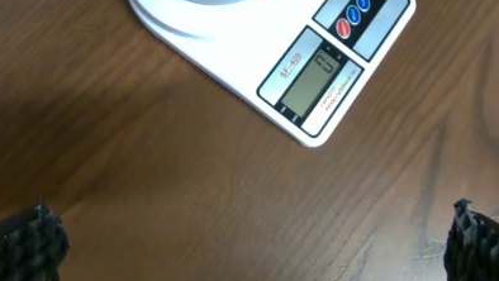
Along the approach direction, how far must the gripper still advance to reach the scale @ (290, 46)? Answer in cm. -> 22.0 cm.
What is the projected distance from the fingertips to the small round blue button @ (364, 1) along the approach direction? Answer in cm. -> 25.1 cm.
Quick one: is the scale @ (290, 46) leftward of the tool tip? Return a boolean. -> False
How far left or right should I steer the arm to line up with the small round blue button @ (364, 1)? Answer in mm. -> 83 mm to the right.
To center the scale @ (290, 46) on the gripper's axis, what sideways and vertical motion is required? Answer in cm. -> 2.4 cm to the right, then 3.5 cm down.
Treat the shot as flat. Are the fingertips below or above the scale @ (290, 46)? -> Below.
